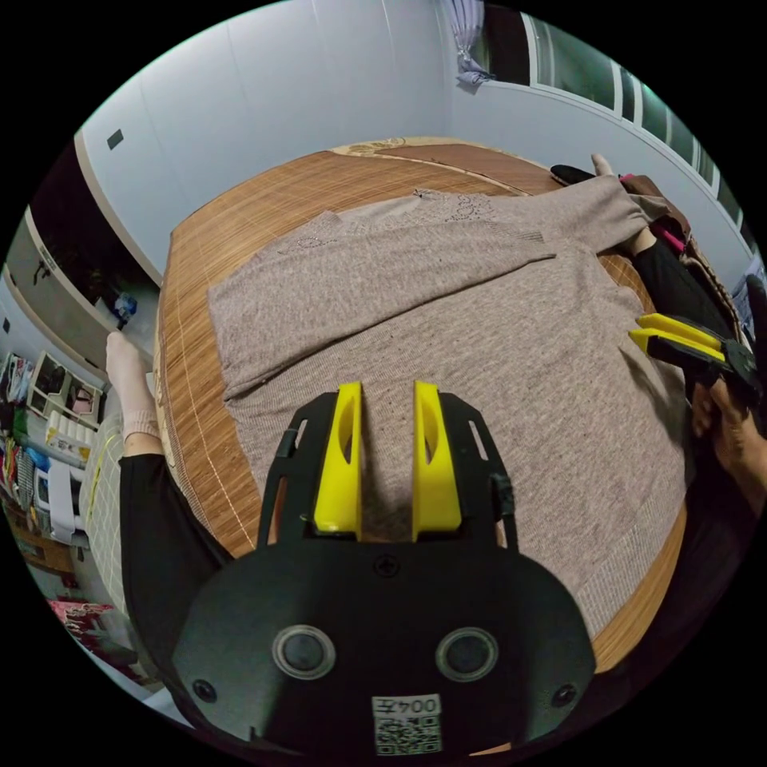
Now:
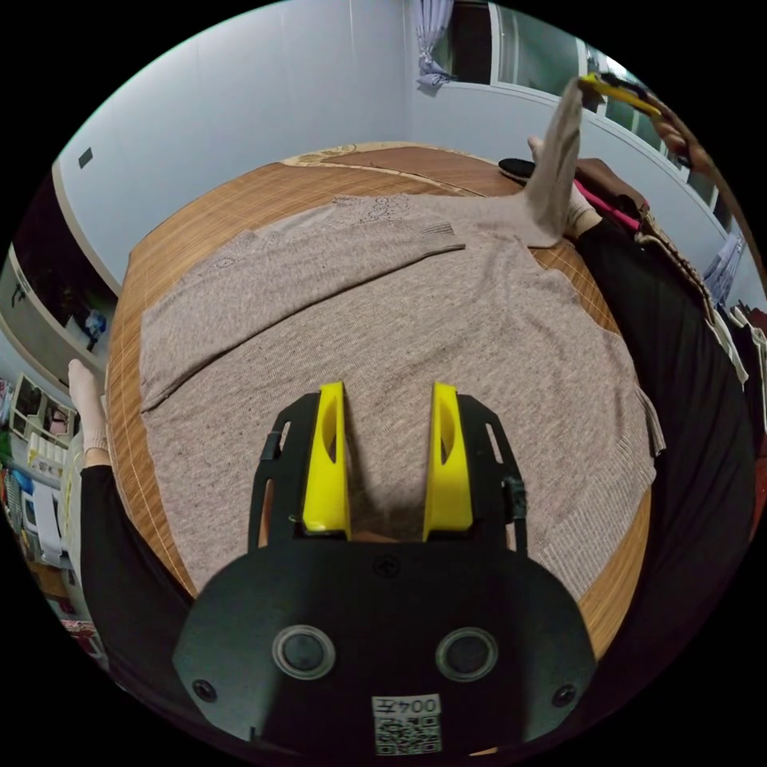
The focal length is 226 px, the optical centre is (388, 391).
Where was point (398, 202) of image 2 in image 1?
[480, 202]
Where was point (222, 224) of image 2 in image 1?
[286, 206]
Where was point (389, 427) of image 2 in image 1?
[538, 421]
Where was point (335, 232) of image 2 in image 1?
[434, 225]
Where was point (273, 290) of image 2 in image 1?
[389, 276]
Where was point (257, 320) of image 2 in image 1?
[380, 306]
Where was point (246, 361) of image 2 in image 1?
[376, 350]
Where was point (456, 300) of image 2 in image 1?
[563, 308]
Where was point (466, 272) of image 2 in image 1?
[561, 281]
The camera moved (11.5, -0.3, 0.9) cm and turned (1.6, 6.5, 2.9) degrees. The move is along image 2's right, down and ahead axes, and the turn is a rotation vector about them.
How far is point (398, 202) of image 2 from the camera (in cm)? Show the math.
Same point in image 1: (480, 202)
Lens distortion: too large to triangulate
Estimated depth ≈ 38.3 cm
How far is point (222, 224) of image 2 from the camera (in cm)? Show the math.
Same point in image 1: (286, 206)
Lens distortion: too large to triangulate
Estimated depth ≈ 42.5 cm
